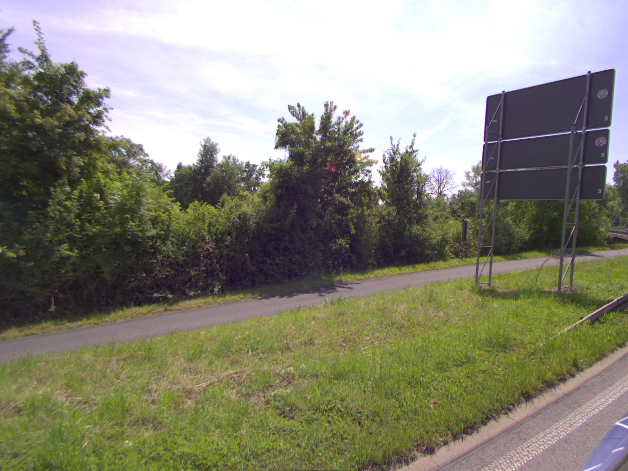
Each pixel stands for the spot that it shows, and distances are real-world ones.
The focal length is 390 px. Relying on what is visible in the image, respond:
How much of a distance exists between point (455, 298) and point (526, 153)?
4.57m

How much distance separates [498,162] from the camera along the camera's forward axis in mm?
10725

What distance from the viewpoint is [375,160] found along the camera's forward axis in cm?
1535

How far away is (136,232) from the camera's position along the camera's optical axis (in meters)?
10.9

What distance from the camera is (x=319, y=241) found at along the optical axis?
14570mm

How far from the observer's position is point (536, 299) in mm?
7622

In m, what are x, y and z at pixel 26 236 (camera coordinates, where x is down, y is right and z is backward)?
(0.03, -6.96, -9.45)

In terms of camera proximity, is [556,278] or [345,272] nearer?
[556,278]

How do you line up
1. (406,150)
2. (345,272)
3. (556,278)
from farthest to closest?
(406,150) → (345,272) → (556,278)

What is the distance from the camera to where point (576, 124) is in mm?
8644

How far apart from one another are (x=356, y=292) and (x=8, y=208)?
33.1 feet

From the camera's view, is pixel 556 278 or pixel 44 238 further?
pixel 556 278

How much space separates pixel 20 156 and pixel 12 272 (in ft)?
11.4

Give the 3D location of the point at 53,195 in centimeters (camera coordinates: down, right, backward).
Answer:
(-100, -676, -1013)

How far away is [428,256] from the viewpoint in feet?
58.3

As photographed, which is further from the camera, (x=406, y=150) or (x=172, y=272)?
(x=406, y=150)

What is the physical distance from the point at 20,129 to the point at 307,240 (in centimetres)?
863

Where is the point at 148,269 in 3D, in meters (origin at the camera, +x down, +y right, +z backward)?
(0.99, -4.95, -11.69)

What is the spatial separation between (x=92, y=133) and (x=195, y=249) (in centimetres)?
490

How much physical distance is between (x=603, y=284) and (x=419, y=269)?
275 inches

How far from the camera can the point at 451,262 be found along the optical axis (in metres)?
16.9

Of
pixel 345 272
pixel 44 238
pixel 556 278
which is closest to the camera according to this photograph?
pixel 44 238

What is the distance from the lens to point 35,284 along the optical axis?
386 inches
